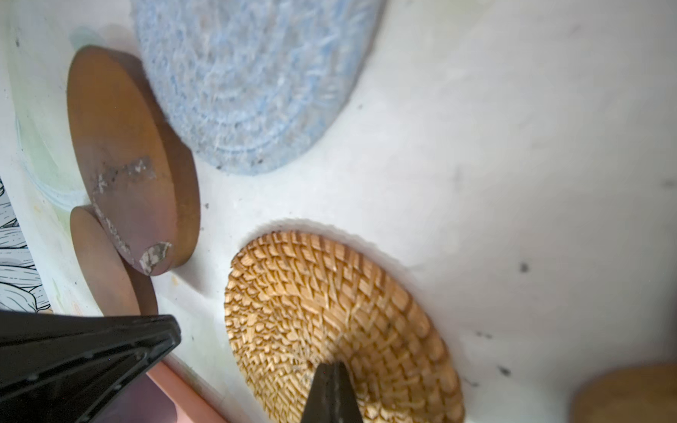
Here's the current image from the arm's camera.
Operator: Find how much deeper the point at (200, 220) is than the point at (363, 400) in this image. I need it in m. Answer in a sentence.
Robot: The gap is 0.036m.
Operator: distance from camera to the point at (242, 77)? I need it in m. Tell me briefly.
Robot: Somewhere near 0.082m.
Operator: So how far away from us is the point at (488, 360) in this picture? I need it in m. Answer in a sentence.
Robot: I'd say 0.067m.
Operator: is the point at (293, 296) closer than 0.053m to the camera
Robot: no
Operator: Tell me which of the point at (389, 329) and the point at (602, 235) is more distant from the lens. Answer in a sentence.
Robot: I think the point at (389, 329).
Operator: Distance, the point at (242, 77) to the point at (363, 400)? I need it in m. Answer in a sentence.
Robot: It's about 0.109m.
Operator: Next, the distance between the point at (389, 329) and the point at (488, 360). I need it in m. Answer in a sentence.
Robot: I'd say 0.026m.
